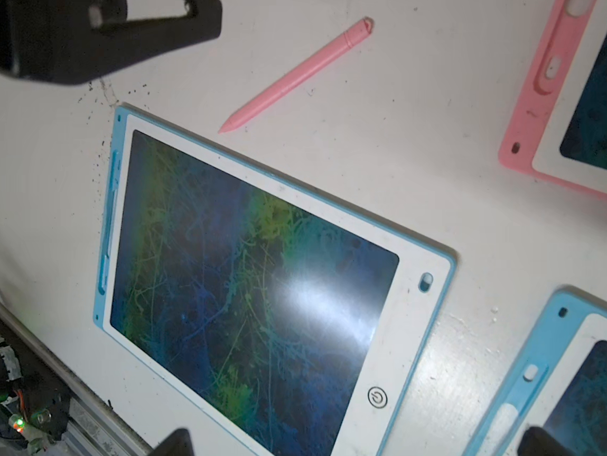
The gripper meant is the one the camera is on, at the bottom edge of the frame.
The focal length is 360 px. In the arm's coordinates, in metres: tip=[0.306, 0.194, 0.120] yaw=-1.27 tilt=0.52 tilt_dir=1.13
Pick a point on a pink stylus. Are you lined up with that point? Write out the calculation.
Pink stylus: at (360, 32)
Going straight down, the gripper lands at: (428, 324)
Offset right in the image ≈ -0.043 m
Offset up in the image ≈ 0.149 m
Image right, in the arm's axes = (cos(yaw), sin(yaw)) = (cos(-1.27), sin(-1.27)) = (0.296, -0.955)
Image up, in the arm's axes = (-sin(yaw), cos(yaw)) = (0.955, 0.296)
Move = offset right × image right + offset up × image up = -0.043 × (0.296, -0.955) + 0.149 × (0.955, 0.296) = (0.130, 0.085) m
Target = tip + move = (0.306, 0.194) + (0.130, 0.085) = (0.436, 0.279) m
Length of the move = √(0.130² + 0.085²) = 0.155 m
Lined up (within 0.02 m)? 0.155 ≥ 0.02, so no
